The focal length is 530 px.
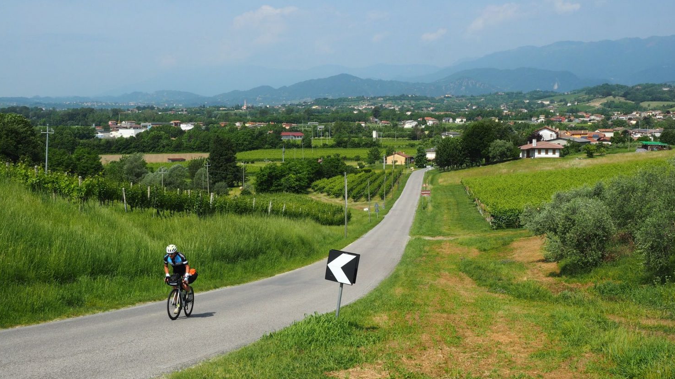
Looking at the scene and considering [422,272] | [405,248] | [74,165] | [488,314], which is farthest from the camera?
[74,165]

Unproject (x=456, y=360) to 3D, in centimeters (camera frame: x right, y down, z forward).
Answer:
(185, 267, 828)

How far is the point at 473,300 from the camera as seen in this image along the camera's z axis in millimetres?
14555

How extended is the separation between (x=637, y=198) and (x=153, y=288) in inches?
677

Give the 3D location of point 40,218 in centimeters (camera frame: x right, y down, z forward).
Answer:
(-878, 86, 1573)

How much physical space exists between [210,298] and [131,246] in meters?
3.51

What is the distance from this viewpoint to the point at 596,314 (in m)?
11.4

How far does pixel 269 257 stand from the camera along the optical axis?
2150 centimetres

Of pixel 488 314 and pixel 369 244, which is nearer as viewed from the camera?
pixel 488 314

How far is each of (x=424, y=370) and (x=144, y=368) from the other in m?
4.19

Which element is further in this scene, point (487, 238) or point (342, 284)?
point (487, 238)

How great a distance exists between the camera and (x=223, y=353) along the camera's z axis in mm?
9081

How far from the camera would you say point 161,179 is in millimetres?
76657

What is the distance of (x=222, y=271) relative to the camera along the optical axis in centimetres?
1790

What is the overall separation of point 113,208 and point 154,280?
31.0 ft

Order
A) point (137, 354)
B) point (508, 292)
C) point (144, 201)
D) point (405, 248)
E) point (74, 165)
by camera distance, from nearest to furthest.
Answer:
1. point (137, 354)
2. point (508, 292)
3. point (144, 201)
4. point (405, 248)
5. point (74, 165)

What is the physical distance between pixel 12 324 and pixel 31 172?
14119 millimetres

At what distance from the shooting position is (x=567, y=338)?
9.22 m

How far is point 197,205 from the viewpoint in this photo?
25961 millimetres

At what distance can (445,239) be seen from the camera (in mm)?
36083

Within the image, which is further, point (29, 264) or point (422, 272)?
point (422, 272)

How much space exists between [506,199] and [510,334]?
3936cm

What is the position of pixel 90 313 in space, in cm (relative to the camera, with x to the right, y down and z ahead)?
(-553, 277, 1194)
